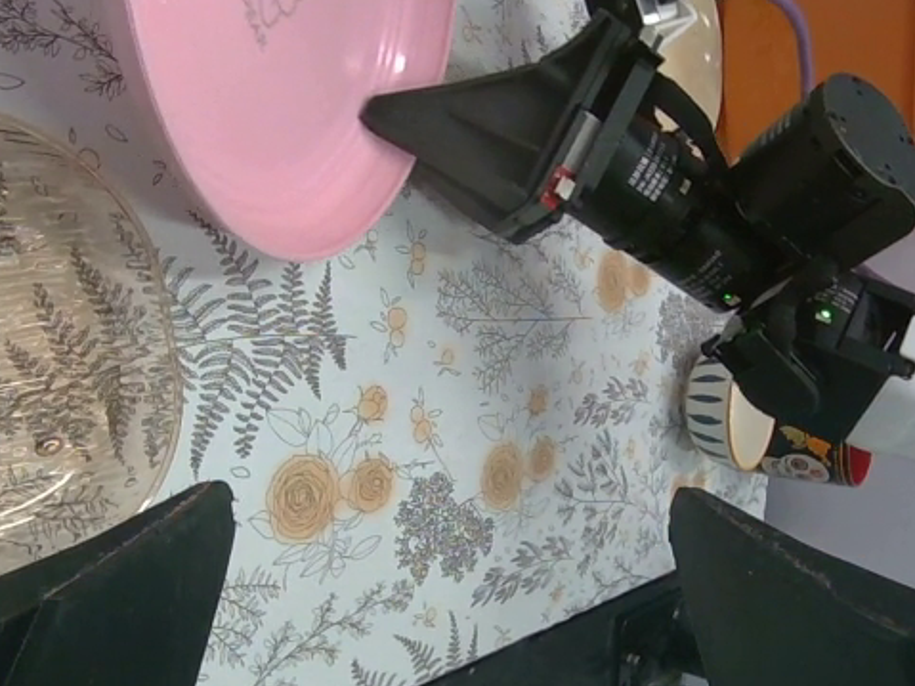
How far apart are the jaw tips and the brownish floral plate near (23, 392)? 16.9 centimeters
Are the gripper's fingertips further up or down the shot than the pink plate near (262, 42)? Down
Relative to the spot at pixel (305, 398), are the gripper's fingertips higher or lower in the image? Lower
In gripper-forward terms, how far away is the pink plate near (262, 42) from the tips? 18.0 centimeters
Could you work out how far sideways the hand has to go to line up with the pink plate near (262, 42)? Left 6.7 centimeters
